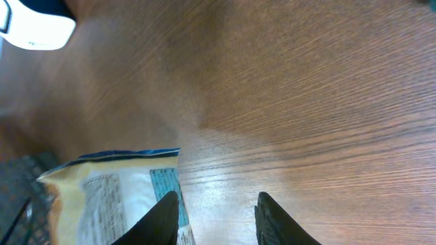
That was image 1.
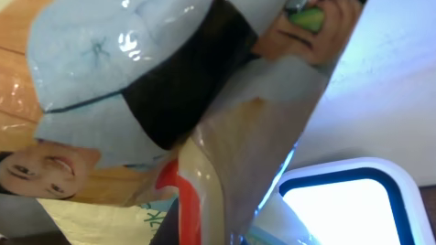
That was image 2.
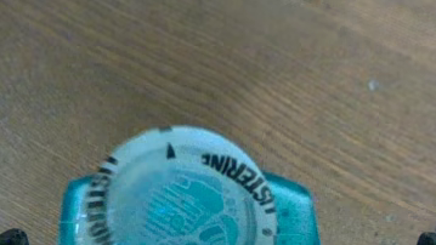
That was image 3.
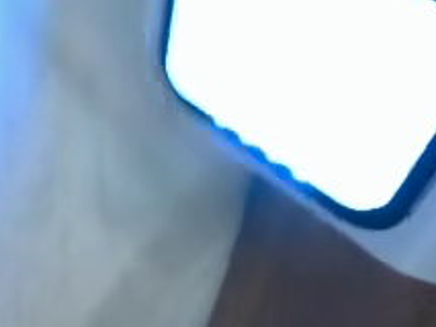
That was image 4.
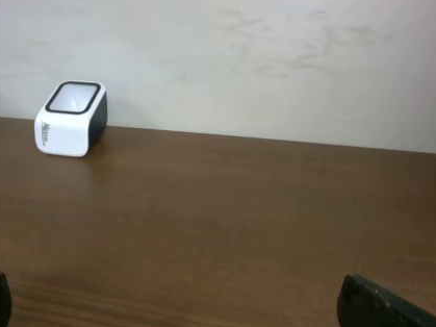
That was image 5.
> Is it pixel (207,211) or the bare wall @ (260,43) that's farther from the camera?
The bare wall @ (260,43).
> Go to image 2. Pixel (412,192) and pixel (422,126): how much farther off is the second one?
Approximately 4.7 centimetres.
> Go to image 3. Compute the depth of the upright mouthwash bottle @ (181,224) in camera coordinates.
Approximately 6.5 centimetres.
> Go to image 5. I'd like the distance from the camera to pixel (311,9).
Approximately 54.0 centimetres.
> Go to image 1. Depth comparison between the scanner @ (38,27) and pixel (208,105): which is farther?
The scanner @ (38,27).
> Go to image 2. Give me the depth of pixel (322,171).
Approximately 19.1 centimetres.
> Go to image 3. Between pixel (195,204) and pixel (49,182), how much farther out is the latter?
Approximately 17.0 centimetres.
